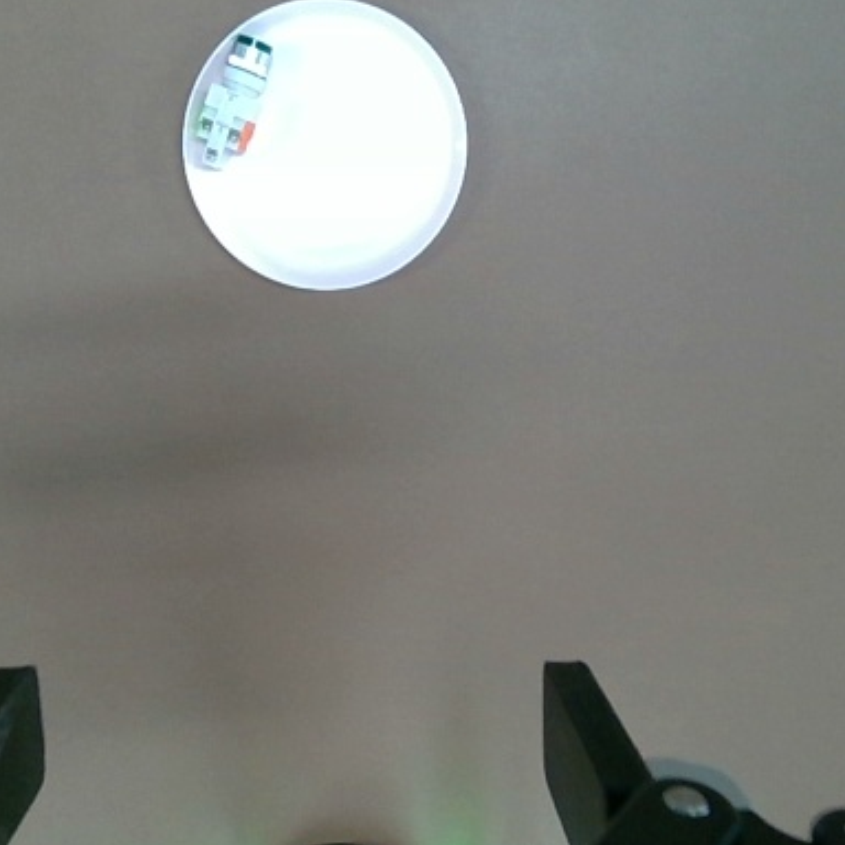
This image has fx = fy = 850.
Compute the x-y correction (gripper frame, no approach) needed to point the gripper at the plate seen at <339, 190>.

right 0.9 centimeters, then up 13.2 centimeters

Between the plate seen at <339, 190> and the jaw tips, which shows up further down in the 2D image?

the jaw tips

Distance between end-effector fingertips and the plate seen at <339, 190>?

44.4 centimeters

